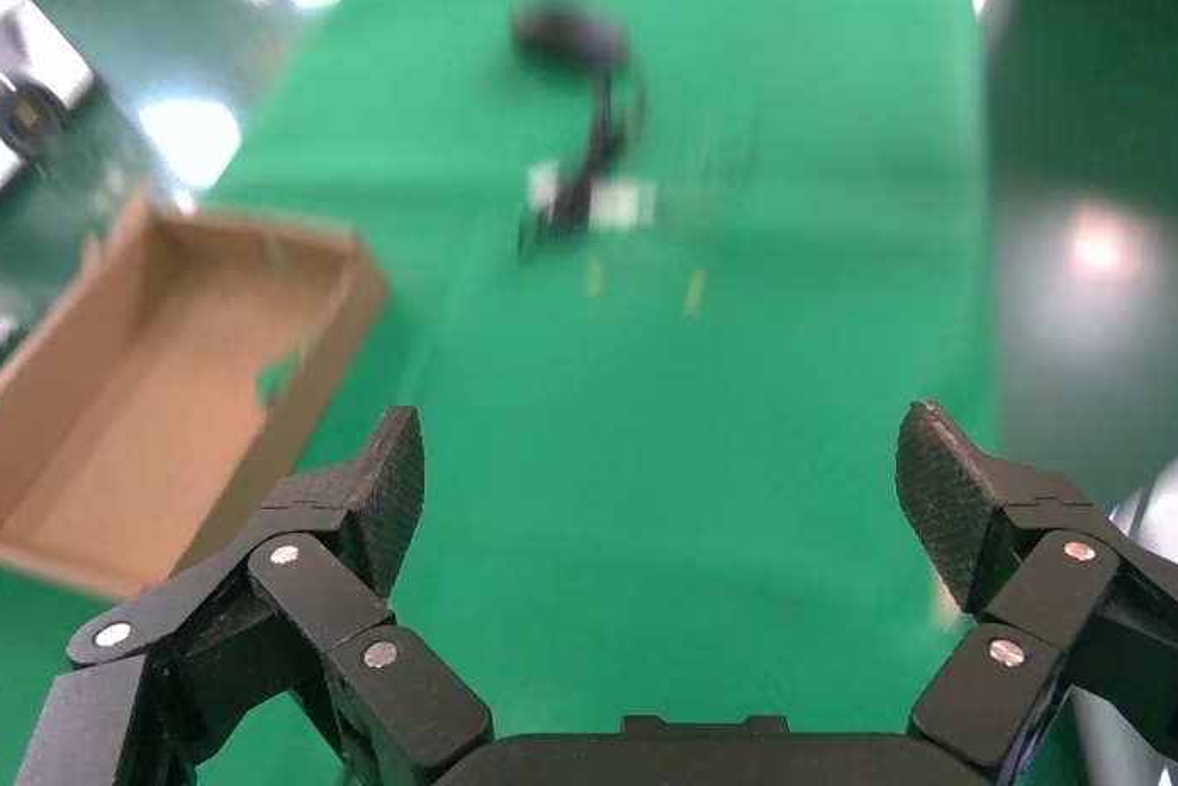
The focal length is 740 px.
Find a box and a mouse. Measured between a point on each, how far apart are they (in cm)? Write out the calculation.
Box: at (117, 413), depth ≈ 47.9 cm
Mouse: at (571, 36), depth ≈ 58.8 cm
Gap in the image plane ≈ 41.5 cm
Depth gap = 58.8 - 47.9 = 10.9 cm
Straight-line distance = √(gap in the image plane² + depth gap²) = √(41.5² + 10.9²) = 42.9 cm
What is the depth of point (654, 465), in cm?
41.5
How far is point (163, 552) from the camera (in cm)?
42.8
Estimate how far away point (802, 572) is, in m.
0.38
